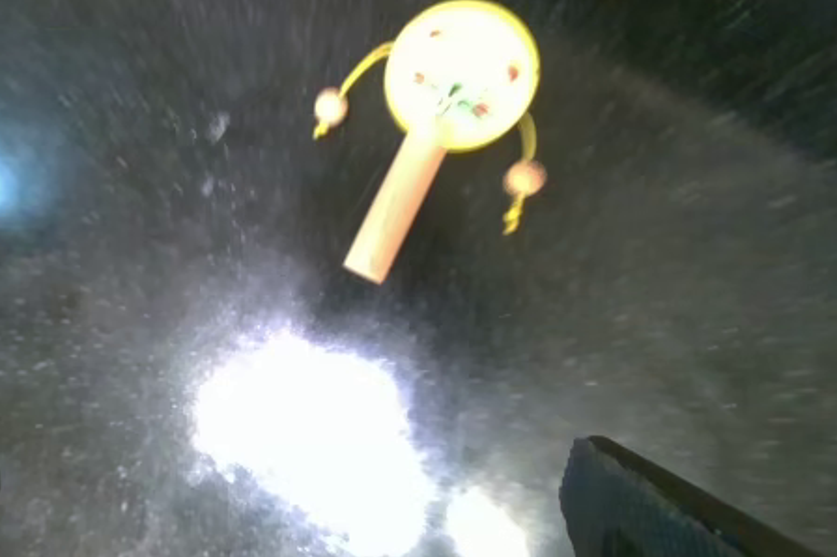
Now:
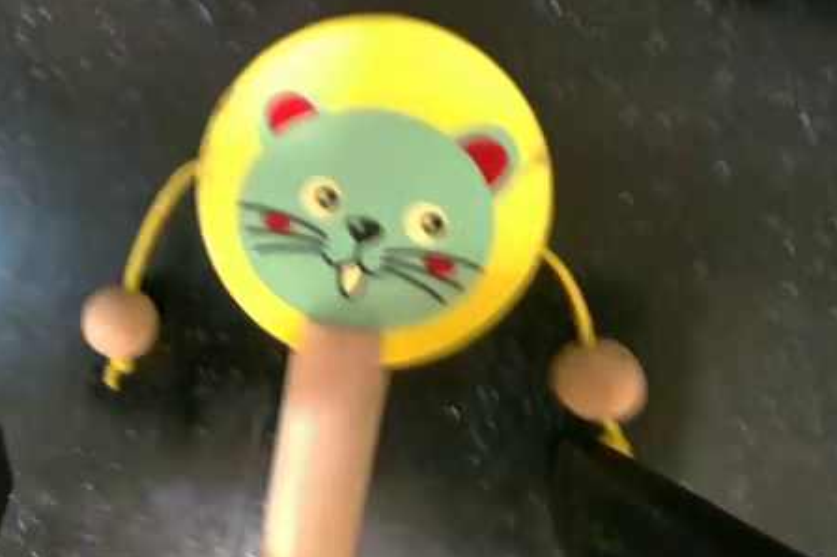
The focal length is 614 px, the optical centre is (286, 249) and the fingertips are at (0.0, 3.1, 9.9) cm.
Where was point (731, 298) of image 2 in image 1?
[597, 167]
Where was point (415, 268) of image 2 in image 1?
[471, 108]
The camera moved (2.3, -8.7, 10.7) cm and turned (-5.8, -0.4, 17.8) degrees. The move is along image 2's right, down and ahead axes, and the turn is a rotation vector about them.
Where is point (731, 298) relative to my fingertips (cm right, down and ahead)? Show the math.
In image 1: (597, 167)
Lens distortion: small
Without the rotation = (597, 167) rotated by (5.8, 0.4, -17.8) degrees = (560, 8)
Disparity in y = 8 - 298 = -290 px
Pixels from centre = 8 - 249 = -241 px
Depth = (focal length * move down - pixels from centre * move ahead) / disparity = (614 * (-8.7) - (-241) * 10.7) / (-290) = (-5341.8 - (-2578.7)) / (-290) = -2763.1 / (-290) = 9.5 cm
Right of the camera = (x - centre x) * depth / focal length = (731 - 286) * 9.5 / 614 = 6.9 cm
Down from the camera = (y - centre y) * depth / focal length = (298 - 249) * 9.5 / 614 = 0.8 cm
Offset = (right, down, depth) - fingertips = (6.9, 0.8, 9.5) - (0.0, 3.1, 9.9) = (6.9, -2.3, -0.4) cm
If I closed now, would that point be between the fingertips? no
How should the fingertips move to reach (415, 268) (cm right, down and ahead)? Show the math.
In image 1: (471, 108)
Lens distortion: small
Without the rotation = (471, 108) rotated by (5.8, 0.4, -17.8) degrees = (418, -12)
Disparity in y = -12 - 268 = -280 px
Pixels from centre = -12 - 249 = -261 px
Depth = (focal length * move down - pixels from centre * move ahead) / disparity = (614 * (-8.7) - (-261) * 10.7) / (-280) = (-5341.8 - (-2792.7)) / (-280) = -2549.1 / (-280) = 9.1 cm
Right of the camera = (x - centre x) * depth / focal length = (415 - 286) * 9.1 / 614 = 1.9 cm
Down from the camera = (y - centre y) * depth / focal length = (268 - 249) * 9.1 / 614 = 0.3 cm
Offset = (right, down, depth) - fingertips = (1.9, 0.3, 9.1) - (0.0, 3.1, 9.9) = (1.9, -2.8, -0.8) cm
If I closed now, would that point be between the fingertips? no
